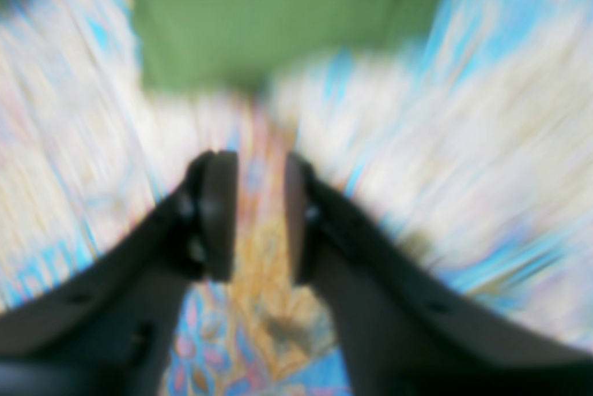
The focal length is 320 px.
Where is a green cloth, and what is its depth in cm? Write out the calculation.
Position in the image: (222, 30)
Edges: (138, 35), (421, 35)
Span in pixels = 421 - 138 = 283 px
Physical span ~ 22.8 cm
Depth = focal length * physical span / span in pixels = 320 * 22.8 / 283 = 25.8 cm
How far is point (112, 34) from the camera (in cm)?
29.8
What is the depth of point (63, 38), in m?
0.32
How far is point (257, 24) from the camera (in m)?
0.25
